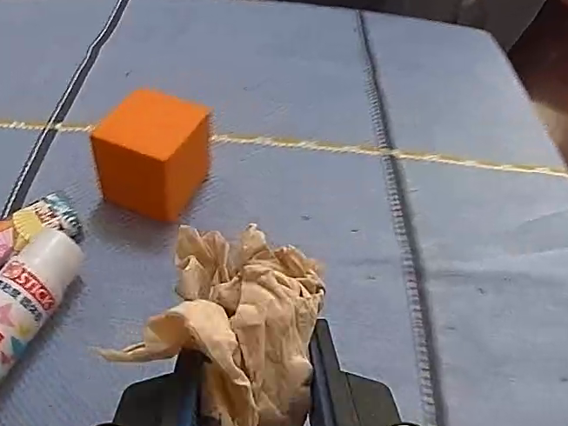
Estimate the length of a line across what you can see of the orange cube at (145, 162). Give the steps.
Actual size ≈ 5.0 cm
Opposite edges: (130, 212), (168, 94)
Size in the image = √((168 - 130)² + (212 - 94)²) = 124 px
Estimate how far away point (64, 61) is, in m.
0.297
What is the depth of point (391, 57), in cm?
31.9
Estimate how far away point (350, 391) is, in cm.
8.8
